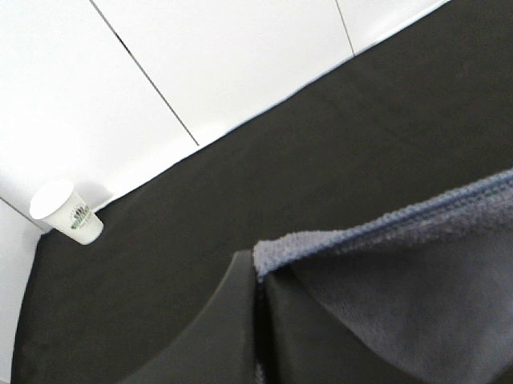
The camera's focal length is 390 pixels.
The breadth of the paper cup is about 8.2 cm.
